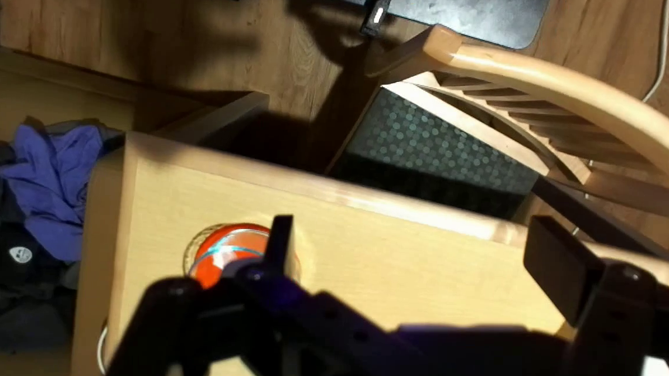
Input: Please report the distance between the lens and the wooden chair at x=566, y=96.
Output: The camera is 45.5 centimeters from the wooden chair at x=566, y=96.
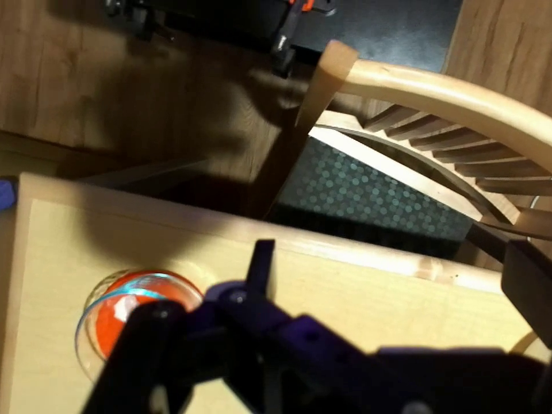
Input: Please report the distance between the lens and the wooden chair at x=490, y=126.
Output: The camera is 43.0 centimeters from the wooden chair at x=490, y=126.
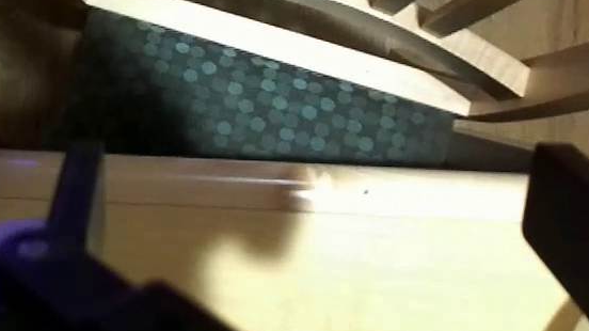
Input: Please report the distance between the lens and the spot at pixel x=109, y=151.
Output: The camera is 75.6 centimeters from the spot at pixel x=109, y=151.
